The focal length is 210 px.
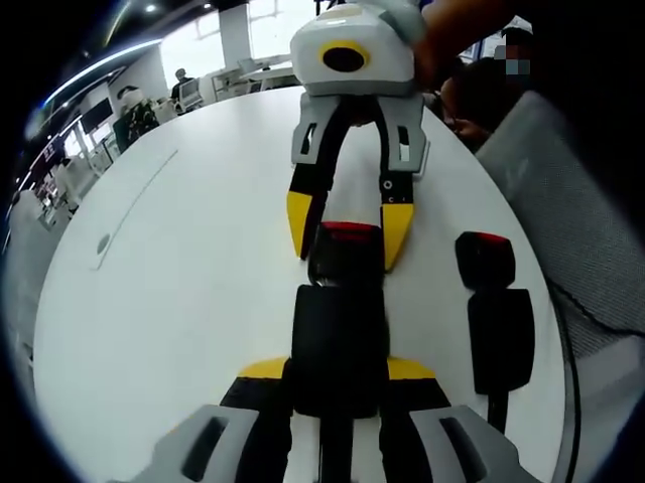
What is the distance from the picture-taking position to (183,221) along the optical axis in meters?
0.198

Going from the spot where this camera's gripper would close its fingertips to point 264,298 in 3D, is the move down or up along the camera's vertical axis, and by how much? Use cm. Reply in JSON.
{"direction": "up", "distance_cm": 2.7}

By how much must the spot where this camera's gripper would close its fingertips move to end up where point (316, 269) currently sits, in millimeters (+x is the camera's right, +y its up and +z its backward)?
(-13, 50, -25)

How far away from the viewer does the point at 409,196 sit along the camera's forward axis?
0.133 m

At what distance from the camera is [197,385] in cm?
11.2

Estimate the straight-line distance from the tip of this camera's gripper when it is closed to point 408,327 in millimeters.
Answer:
57

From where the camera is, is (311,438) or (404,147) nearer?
(311,438)

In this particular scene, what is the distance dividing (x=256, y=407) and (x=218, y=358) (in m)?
0.086

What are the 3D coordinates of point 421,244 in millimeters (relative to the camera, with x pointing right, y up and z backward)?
(80, 10, -177)

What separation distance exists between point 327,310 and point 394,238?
70 mm

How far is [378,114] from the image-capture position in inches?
5.51

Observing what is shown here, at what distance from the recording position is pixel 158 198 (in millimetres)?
227

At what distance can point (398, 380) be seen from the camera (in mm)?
79

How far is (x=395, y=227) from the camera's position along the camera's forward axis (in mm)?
141

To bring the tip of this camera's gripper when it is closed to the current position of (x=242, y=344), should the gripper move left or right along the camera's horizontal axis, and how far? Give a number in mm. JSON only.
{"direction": "left", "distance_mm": 66}

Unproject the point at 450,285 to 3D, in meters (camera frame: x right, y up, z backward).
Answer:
(0.099, -0.024, -0.156)

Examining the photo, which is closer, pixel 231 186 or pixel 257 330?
pixel 257 330

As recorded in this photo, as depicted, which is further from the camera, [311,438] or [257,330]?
[257,330]

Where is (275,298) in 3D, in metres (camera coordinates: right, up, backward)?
(-0.041, -0.032, -0.152)

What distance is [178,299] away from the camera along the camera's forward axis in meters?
0.149

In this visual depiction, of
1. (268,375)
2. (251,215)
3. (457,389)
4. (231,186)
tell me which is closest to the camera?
(268,375)

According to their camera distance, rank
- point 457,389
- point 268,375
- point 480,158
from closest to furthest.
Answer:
point 268,375
point 457,389
point 480,158

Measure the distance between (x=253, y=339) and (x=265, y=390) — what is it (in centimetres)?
6.8

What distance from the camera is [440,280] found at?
0.520 ft

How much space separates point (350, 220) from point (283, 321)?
0.105 meters

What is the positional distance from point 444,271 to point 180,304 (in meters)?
0.227

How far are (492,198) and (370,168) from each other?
0.560ft
